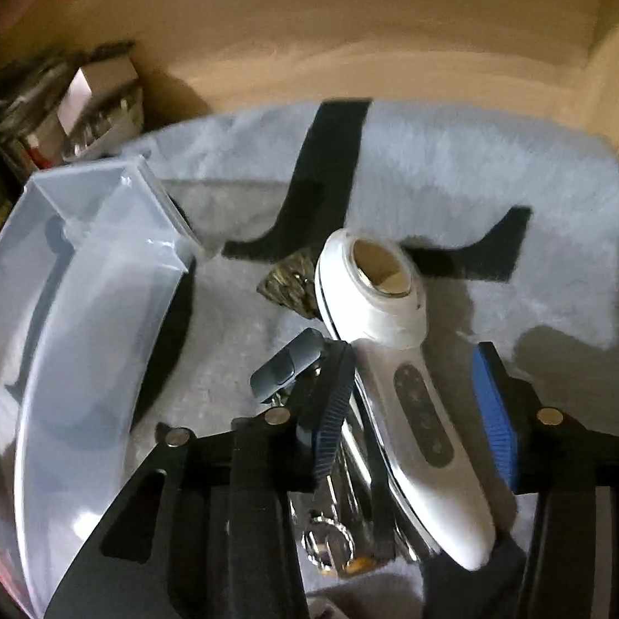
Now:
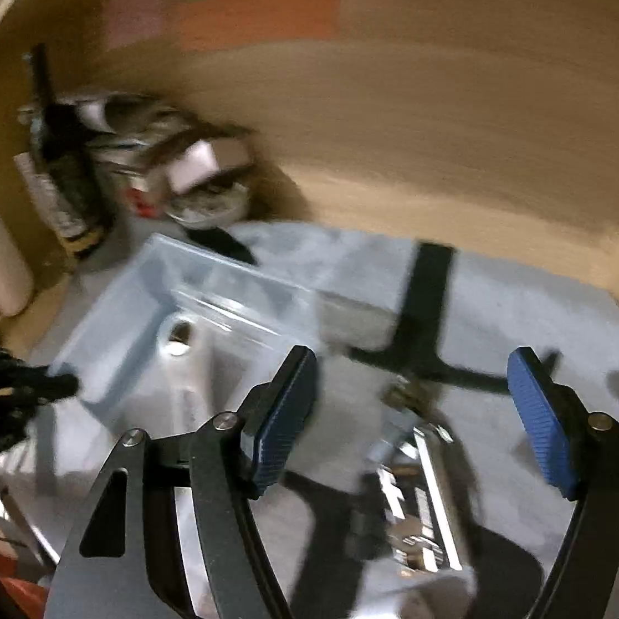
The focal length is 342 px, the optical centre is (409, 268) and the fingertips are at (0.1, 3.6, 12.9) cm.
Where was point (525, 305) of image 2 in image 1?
[469, 150]
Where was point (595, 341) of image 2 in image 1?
[578, 190]
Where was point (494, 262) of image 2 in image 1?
[422, 107]
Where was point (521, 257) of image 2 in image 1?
[458, 97]
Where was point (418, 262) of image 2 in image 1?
[322, 123]
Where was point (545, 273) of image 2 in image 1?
[495, 112]
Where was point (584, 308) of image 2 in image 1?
[556, 152]
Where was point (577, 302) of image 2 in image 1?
[543, 141]
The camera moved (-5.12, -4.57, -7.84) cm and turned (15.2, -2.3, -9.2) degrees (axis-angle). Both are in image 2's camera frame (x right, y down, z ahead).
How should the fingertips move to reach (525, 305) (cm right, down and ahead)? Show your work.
Match in image 1: (469, 150)
Lens distortion: too large to triangulate
Estimated depth: about 30.1 cm
Right of the camera: about 10.7 cm
Down from the camera: about 3.4 cm
From the fingertips = (right, down, depth) - fingertips = (10.7, 3.4, 30.1) - (0.1, 3.6, 12.9) = (10.6, -0.2, 17.2) cm
Between the fingers? no
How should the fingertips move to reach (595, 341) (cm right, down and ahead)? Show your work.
Match in image 1: (578, 190)
Lens distortion: too large to triangulate
Estimated depth: about 26.8 cm
Right of the camera: about 16.6 cm
Down from the camera: about 6.5 cm
From the fingertips = (right, down, depth) - fingertips = (16.6, 6.5, 26.8) - (0.1, 3.6, 12.9) = (16.5, 2.9, 13.9) cm
Between the fingers? no
